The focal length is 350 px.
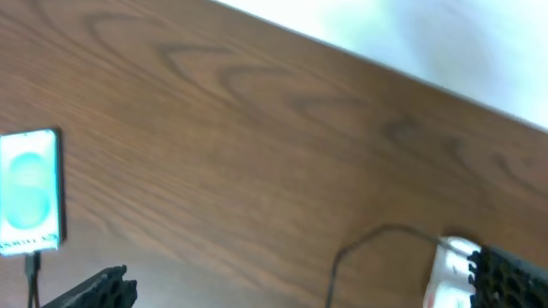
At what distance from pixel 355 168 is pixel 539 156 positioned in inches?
11.03

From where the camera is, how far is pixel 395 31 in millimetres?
437

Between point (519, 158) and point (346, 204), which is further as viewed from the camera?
point (519, 158)

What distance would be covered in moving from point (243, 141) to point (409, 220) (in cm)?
24.5

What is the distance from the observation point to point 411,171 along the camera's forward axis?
1.550ft

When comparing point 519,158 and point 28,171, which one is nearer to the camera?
point 28,171

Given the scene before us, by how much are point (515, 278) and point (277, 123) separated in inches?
16.25

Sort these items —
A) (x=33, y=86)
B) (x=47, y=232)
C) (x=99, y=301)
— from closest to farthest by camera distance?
(x=99, y=301)
(x=47, y=232)
(x=33, y=86)

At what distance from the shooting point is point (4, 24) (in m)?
0.484

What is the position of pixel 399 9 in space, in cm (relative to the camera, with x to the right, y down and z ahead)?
(14.7, -16.9, 39.9)

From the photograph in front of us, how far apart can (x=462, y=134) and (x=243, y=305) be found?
15.05 inches

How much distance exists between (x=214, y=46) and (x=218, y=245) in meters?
0.274

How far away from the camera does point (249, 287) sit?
42.4 cm

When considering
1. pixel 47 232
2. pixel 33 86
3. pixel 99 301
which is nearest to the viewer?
pixel 99 301

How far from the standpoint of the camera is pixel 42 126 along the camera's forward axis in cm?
45.4

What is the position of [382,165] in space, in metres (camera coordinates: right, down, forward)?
(0.149, 0.016, 0.472)

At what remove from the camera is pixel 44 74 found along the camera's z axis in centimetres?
47.1

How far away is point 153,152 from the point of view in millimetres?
456

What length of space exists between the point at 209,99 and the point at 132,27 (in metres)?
0.154

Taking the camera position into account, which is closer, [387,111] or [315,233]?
[315,233]

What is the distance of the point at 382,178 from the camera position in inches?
18.41

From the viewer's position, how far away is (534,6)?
1.087 feet

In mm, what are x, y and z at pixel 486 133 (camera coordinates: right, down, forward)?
(310, -30, 494)
